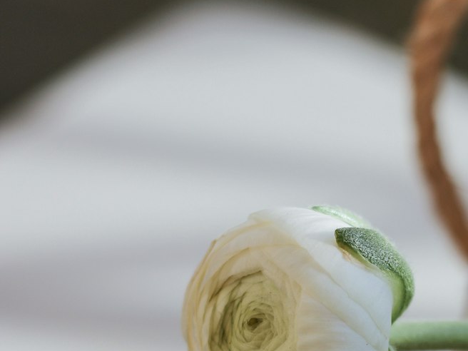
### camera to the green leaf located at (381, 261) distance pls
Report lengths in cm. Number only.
25.8

